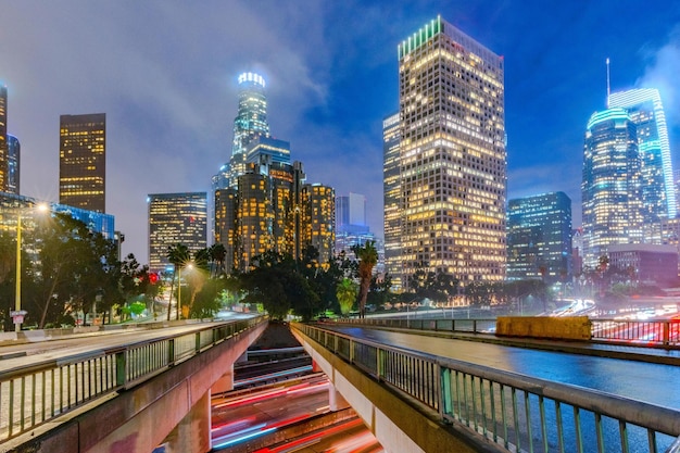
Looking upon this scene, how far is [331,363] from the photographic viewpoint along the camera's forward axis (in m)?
15.7

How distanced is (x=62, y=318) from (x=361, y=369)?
2183 inches

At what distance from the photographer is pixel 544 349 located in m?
16.6

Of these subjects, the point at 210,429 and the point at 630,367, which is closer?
the point at 630,367

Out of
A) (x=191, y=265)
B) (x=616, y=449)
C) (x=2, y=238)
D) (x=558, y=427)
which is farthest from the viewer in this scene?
(x=191, y=265)

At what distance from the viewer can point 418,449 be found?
6.78 metres

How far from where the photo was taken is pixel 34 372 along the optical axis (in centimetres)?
610

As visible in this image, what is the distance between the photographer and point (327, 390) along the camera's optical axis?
41.2m

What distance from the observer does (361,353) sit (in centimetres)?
1190

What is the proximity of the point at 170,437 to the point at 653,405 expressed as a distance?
79.7 ft

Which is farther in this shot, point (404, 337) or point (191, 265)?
point (191, 265)

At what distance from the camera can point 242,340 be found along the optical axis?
28.4 m

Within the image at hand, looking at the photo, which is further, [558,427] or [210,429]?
[210,429]

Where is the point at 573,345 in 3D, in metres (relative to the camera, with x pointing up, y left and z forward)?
(-4.71, -9.19, 16.48)

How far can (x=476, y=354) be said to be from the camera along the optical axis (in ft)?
48.5

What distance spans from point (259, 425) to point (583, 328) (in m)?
23.5

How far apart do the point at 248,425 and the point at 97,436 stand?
2648 centimetres

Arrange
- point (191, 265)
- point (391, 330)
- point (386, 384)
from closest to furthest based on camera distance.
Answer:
point (386, 384), point (391, 330), point (191, 265)

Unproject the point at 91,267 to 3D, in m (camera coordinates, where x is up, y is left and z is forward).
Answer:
(-5.34, 32.11, 54.06)

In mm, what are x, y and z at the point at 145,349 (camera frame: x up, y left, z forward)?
(-3201, 5085, 10898)

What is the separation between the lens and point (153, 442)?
10000 mm

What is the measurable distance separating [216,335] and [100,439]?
12993 millimetres

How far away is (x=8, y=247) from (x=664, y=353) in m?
59.7
